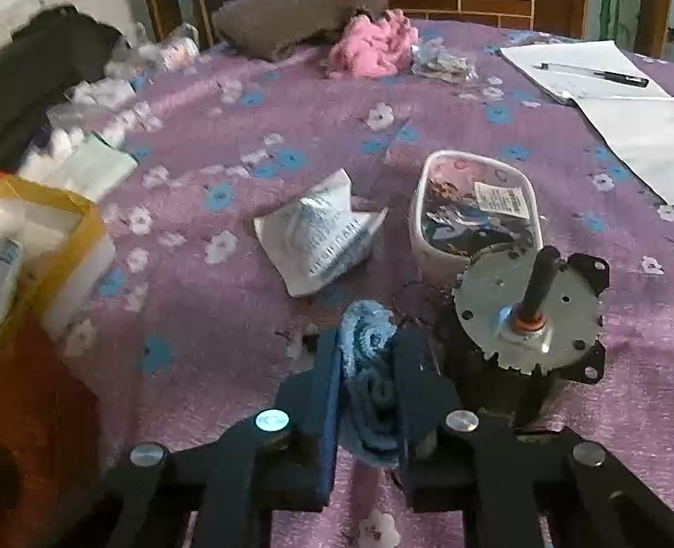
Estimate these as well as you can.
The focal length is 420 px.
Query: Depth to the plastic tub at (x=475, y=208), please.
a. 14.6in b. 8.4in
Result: b
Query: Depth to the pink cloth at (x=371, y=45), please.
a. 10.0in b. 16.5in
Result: b
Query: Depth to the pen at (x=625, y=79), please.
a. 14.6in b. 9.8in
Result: a
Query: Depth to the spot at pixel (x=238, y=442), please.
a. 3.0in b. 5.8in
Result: a
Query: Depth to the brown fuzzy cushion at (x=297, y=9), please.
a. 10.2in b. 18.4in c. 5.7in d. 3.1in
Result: b
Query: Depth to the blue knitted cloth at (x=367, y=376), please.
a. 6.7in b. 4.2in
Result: b
